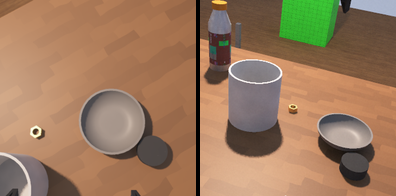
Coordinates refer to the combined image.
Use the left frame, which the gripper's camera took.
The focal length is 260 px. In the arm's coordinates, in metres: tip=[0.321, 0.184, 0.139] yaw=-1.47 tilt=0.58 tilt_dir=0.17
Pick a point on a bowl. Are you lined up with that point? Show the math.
Bowl: at (111, 121)
Going straight down, the gripper lands at: (92, 174)
Offset right in the image ≈ 0.031 m
Offset up in the image ≈ 0.075 m
Image right, in the arm's axes = (cos(yaw), sin(yaw)) = (cos(-1.47), sin(-1.47)) = (0.101, -0.995)
Image up, in the arm's axes = (-sin(yaw), cos(yaw)) = (0.995, 0.101)
Move = offset right × image right + offset up × image up = 0.031 × (0.101, -0.995) + 0.075 × (0.995, 0.101) = (0.078, -0.023) m
Target = tip + move = (0.321, 0.184) + (0.078, -0.023) = (0.399, 0.161) m
Length of the move = √(0.078² + (-0.023)²) = 0.081 m
Lined up (within 0.02 m)? 0.081 ≥ 0.02, so no
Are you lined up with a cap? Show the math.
Cap: at (152, 150)
Going straight down, the gripper lands at: (92, 174)
Offset right in the image ≈ 0.086 m
Offset up in the image ≈ 0.033 m
Image right, in the arm's axes = (cos(yaw), sin(yaw)) = (cos(-1.47), sin(-1.47)) = (0.101, -0.995)
Image up, in the arm's axes = (-sin(yaw), cos(yaw)) = (0.995, 0.101)
Move = offset right × image right + offset up × image up = 0.086 × (0.101, -0.995) + 0.033 × (0.995, 0.101) = (0.042, -0.082) m
Target = tip + move = (0.321, 0.184) + (0.042, -0.082) = (0.363, 0.102) m
Length of the move = √(0.042² + (-0.082)²) = 0.092 m
Lined up (within 0.02 m)? 0.092 ≥ 0.02, so no
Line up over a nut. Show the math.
Nut: at (33, 130)
Going straight down, the gripper lands at: (92, 174)
Offset right in the image ≈ -0.089 m
Offset up in the image ≈ 0.062 m
Image right, in the arm's axes = (cos(yaw), sin(yaw)) = (cos(-1.47), sin(-1.47)) = (0.101, -0.995)
Image up, in the arm's axes = (-sin(yaw), cos(yaw)) = (0.995, 0.101)
Move = offset right × image right + offset up × image up = -0.089 × (0.101, -0.995) + 0.062 × (0.995, 0.101) = (0.053, 0.095) m
Target = tip + move = (0.321, 0.184) + (0.053, 0.095) = (0.374, 0.279) m
Length of the move = √(0.053² + 0.095²) = 0.109 m
Lined up before the move (within 0.02 m)? 0.109 ≥ 0.02, so no
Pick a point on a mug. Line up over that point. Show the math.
Mug: at (0, 180)
Going straight down, the gripper lands at: (92, 174)
Offset right in the image ≈ -0.135 m
Offset up in the image ≈ -0.009 m
Image right, in the arm's axes = (cos(yaw), sin(yaw)) = (cos(-1.47), sin(-1.47)) = (0.101, -0.995)
Image up, in the arm's axes = (-sin(yaw), cos(yaw)) = (0.995, 0.101)
Move = offset right × image right + offset up × image up = -0.135 × (0.101, -0.995) + (-0.009) × (0.995, 0.101) = (-0.023, 0.133) m
Target = tip + move = (0.321, 0.184) + (-0.023, 0.133) = (0.298, 0.317) m
Length of the move = √((-0.023)² + 0.133²) = 0.135 m
Lined up before the move (within 0.02 m)? 0.135 ≥ 0.02, so no
